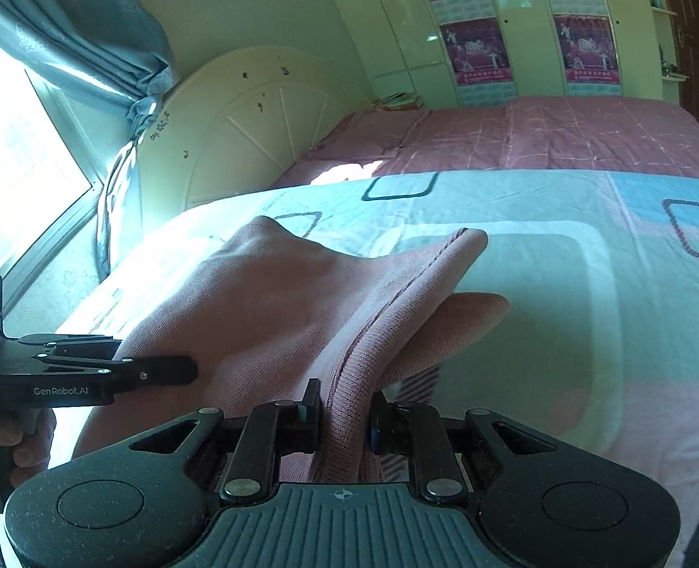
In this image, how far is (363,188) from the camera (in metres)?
0.525

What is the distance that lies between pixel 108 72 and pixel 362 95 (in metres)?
1.737

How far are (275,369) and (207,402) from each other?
0.047 m

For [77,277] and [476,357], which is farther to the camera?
[77,277]

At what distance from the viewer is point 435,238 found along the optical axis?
14.60 inches

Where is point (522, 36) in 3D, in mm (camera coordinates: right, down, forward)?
(1083, -1577, 1531)

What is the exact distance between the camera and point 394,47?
1.954m

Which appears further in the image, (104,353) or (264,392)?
(104,353)

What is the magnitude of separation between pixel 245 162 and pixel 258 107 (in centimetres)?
27.9

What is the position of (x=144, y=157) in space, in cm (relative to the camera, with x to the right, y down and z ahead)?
(-65.3, -41.6, 90.7)

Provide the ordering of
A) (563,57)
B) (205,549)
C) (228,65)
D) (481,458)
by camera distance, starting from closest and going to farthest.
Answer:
(205,549), (481,458), (228,65), (563,57)

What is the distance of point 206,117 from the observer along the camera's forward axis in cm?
109.8

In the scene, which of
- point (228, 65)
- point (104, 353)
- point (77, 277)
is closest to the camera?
point (104, 353)

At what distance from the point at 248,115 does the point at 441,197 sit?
1.163m

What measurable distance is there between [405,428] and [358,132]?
5.771ft

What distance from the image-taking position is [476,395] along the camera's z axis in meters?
0.221

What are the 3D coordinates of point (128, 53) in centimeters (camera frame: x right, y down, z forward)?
(-66.2, -71.6, 70.2)

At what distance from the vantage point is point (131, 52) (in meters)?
0.707

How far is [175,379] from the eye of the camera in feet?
0.583

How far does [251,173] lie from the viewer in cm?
131.4

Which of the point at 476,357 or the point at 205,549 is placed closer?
the point at 205,549

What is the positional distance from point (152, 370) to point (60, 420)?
39.9cm

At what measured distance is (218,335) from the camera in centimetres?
20.0
